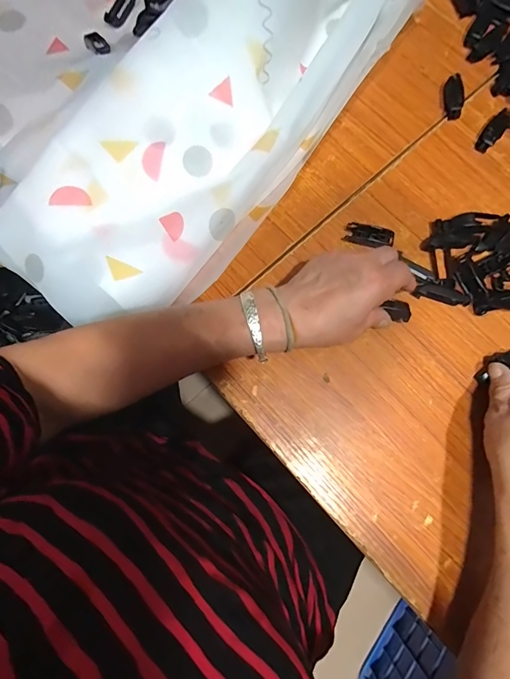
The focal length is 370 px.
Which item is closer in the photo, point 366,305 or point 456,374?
point 366,305

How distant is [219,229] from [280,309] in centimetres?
12.3

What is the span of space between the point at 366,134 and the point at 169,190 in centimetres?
22.9

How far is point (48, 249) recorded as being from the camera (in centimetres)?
37.4

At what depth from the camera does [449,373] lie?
1.225 feet

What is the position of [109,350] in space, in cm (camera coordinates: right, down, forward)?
(-11.3, 0.8, 29.1)

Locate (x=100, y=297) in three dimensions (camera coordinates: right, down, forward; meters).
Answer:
(-0.156, -0.042, 0.378)

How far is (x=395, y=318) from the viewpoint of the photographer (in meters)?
0.37

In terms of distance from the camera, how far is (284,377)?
0.37 meters

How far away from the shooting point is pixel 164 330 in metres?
0.30

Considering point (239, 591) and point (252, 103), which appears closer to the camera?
point (239, 591)

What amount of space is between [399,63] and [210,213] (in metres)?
0.30

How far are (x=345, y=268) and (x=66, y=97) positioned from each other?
1.176 feet

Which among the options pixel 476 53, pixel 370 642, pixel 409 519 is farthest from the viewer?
pixel 370 642

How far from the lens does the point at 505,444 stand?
0.959 feet

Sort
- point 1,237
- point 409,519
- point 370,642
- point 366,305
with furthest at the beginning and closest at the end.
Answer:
point 370,642 → point 1,237 → point 409,519 → point 366,305

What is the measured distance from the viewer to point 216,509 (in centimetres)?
36.2

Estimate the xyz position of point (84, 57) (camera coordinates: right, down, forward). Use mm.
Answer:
(-193, -318, 422)

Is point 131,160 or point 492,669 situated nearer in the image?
point 492,669

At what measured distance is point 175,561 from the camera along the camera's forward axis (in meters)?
0.24

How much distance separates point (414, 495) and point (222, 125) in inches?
16.37

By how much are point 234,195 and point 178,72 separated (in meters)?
0.14

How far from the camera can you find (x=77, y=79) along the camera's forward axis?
1.344 ft
